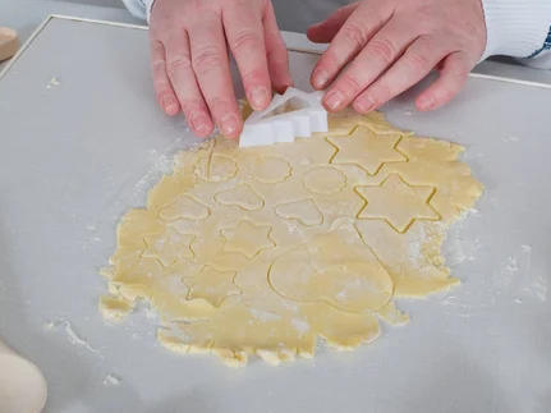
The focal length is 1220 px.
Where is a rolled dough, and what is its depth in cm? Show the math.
Pixel: (292, 238)
Edge pixels: (100, 299), (480, 184)
Span in the image = sqrt((480 - 100)^2 + (299 - 184)^2) = 397 px
True span ≈ 35.2 cm
Depth = focal length * true span / span in the image = 1220 * 35.2 / 397 = 108.2 cm
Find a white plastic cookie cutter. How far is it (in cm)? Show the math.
Pixel: (285, 119)
Edge pixels: (238, 141), (322, 105)
Span in the image = sqrt((322 - 238)^2 + (141 - 105)^2) = 91 px
True span ≈ 8.9 cm
Depth = focal length * true span / span in the image = 1220 * 8.9 / 91 = 119.3 cm
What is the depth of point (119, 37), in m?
1.339
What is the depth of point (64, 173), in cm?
114.9
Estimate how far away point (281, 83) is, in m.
1.225
